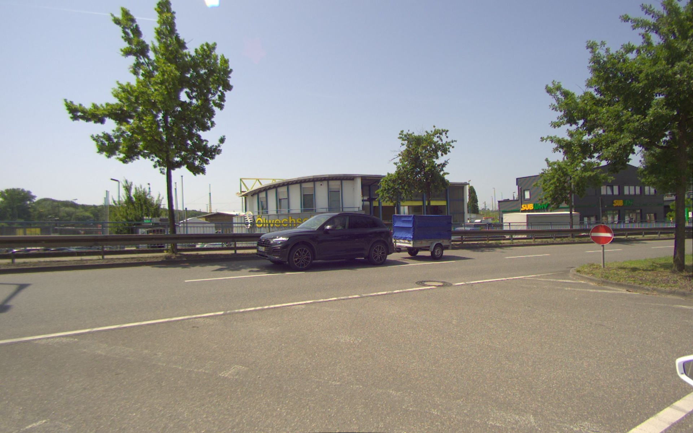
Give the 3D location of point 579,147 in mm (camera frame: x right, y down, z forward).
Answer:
(6672, -1996, 10307)

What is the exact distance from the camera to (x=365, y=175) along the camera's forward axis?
3110 centimetres

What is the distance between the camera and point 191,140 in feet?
39.2

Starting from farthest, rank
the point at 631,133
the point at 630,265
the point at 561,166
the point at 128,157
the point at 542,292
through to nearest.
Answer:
the point at 561,166 > the point at 128,157 > the point at 630,265 > the point at 631,133 > the point at 542,292

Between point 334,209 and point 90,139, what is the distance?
20141 mm

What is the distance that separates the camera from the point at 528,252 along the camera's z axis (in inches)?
628

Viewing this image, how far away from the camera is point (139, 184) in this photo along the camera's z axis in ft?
120

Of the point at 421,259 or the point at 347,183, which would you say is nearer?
the point at 421,259

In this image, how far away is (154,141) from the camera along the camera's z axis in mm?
11402

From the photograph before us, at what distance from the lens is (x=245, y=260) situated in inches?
459

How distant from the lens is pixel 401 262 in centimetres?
1169

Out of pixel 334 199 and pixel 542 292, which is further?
pixel 334 199

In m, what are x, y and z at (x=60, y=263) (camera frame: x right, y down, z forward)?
(-7.79, 1.16, 9.58)

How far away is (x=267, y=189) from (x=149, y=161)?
751 inches

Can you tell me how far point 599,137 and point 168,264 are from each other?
12.9m

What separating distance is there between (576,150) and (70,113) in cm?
1496

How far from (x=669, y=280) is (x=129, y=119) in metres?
16.0

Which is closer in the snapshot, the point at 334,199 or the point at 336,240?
the point at 336,240

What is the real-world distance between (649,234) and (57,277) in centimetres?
3421

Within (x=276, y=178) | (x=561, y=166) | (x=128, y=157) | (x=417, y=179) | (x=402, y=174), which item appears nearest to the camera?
(x=128, y=157)

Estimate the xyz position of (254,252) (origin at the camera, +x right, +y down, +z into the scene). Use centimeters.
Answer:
(-338, 115, 1264)

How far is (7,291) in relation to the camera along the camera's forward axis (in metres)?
6.79

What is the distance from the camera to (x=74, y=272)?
896cm
